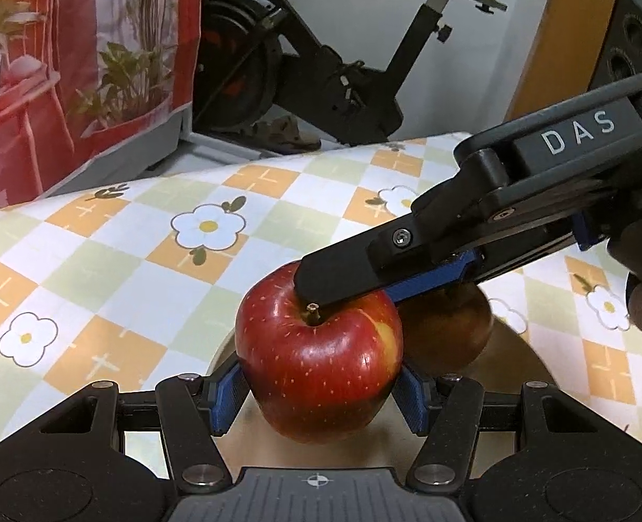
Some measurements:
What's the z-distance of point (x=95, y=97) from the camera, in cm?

76.7 centimeters.

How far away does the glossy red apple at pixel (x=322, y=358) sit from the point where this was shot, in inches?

4.2 inches.

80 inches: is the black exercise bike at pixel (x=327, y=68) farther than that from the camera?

No.

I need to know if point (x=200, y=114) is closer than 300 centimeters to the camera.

Yes.

